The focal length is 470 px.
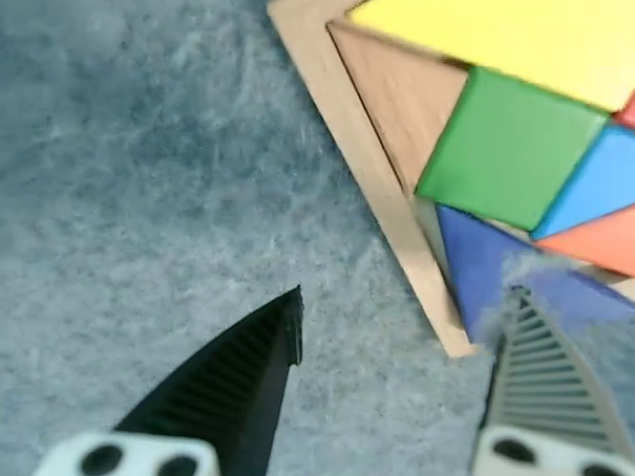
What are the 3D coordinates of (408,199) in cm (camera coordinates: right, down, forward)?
(2.5, -1.0, 12.9)

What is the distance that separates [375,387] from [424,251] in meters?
0.068

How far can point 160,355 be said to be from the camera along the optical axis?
177 mm

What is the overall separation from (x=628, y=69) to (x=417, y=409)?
0.134m

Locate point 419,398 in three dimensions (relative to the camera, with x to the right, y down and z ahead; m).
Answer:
(0.039, 0.062, 0.182)

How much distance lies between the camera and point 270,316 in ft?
0.388

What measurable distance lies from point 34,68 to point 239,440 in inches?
4.27

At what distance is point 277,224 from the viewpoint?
0.145 metres

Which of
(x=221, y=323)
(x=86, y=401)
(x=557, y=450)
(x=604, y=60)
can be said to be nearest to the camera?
(x=557, y=450)

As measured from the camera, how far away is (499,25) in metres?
0.104

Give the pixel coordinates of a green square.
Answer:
(506, 144)

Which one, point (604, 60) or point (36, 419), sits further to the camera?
point (36, 419)

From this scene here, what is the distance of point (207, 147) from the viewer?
13.4 cm

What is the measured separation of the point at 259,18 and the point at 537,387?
0.333 ft

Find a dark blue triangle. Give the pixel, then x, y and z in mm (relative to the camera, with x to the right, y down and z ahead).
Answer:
[480,266], at (45, 8, 131)

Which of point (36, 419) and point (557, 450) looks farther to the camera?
point (36, 419)

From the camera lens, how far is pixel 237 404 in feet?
0.301

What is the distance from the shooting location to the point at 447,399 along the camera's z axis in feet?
0.594

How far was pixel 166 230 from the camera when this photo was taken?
0.149 metres
